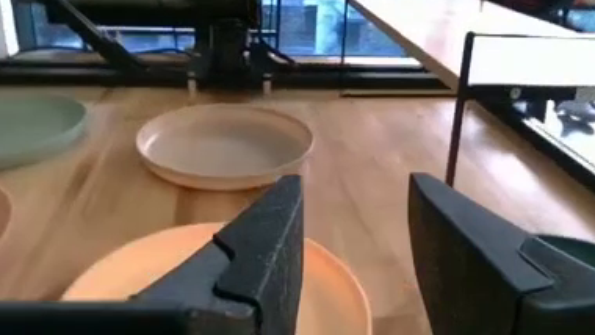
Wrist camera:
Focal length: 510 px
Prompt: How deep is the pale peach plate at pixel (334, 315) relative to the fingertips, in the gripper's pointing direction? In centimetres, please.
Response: 16.7

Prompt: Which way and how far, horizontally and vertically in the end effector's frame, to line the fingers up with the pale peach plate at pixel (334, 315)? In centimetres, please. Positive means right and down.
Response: [0.5, 18.8]

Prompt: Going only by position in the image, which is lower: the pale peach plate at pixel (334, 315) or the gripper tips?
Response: the pale peach plate at pixel (334, 315)

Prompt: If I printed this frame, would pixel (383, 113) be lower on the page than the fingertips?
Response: no

